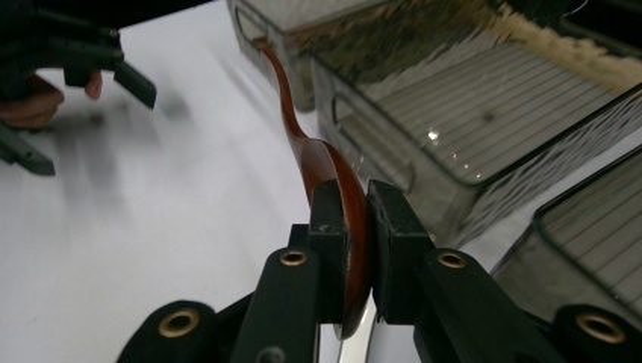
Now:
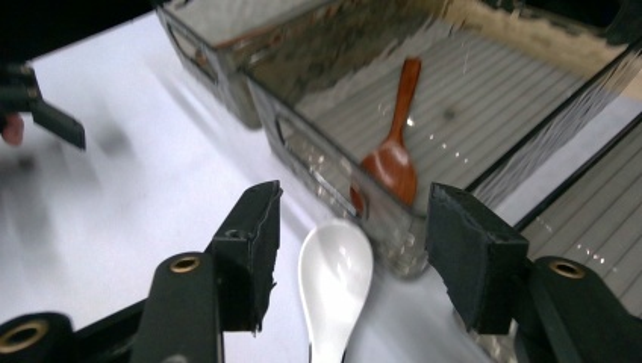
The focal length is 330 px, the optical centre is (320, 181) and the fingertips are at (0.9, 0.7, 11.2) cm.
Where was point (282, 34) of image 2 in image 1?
[344, 25]
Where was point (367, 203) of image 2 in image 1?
[412, 177]
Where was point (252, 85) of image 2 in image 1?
[315, 67]
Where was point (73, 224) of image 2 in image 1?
[135, 175]
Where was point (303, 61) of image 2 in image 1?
[360, 52]
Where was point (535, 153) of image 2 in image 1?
[571, 153]
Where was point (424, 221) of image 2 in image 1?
[471, 190]
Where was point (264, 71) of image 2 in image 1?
[326, 56]
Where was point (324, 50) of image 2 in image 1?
[379, 45]
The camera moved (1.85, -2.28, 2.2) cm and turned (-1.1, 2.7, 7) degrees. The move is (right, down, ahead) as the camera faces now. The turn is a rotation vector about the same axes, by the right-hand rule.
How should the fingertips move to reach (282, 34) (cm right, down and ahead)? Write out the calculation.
Same point in image 1: (344, 25)
Lens distortion: small
Corrected for the turn = (344, 25) rotated by (1.1, -2.7, -7) degrees = (309, 17)
Parallax in x = 309 - 282 = 27 px
Pixels from centre = 309 - 320 = -11 px
Depth = (focal length * move right - pixels from centre * move ahead) / parallax = (330 * 1.85 - (-11) * 2.2) / 27 = (610.5 - (-24.2)) / 27 = 634.7 / 27 = 23.5 cm
Right of the camera = (x - centre x) * depth / focal length = (282 - 320) * 23.5 / 330 = -2.7 cm
Down from the camera = (y - centre y) * depth / focal length = (34 - 181) * 23.5 / 330 = -10.5 cm
Offset = (right, down, depth) - fingertips = (-2.7, -10.5, 23.5) - (0.9, 0.7, 11.2) = (-3.6, -11.2, 12.3) cm
Between the fingers? no
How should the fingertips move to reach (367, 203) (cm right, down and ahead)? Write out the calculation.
Same point in image 1: (412, 177)
Lens distortion: small
Corrected for the turn = (412, 177) rotated by (1.1, -2.7, -7) degrees = (394, 161)
Parallax in y = 161 - 203 = -42 px
Pixels from centre = 161 - 181 = -20 px
Depth = (focal length * move down - pixels from centre * move ahead) / parallax = (330 * (-2.28) - (-20) * 2.2) / (-42) = (-752.4 - (-44)) / (-42) = -708.4 / (-42) = 16.9 cm
Right of the camera = (x - centre x) * depth / focal length = (367 - 320) * 16.9 / 330 = 2.4 cm
Down from the camera = (y - centre y) * depth / focal length = (203 - 181) * 16.9 / 330 = 1.1 cm
Offset = (right, down, depth) - fingertips = (2.4, 1.1, 16.9) - (0.9, 0.7, 11.2) = (1.5, 0.4, 5.7) cm
Between the fingers? no
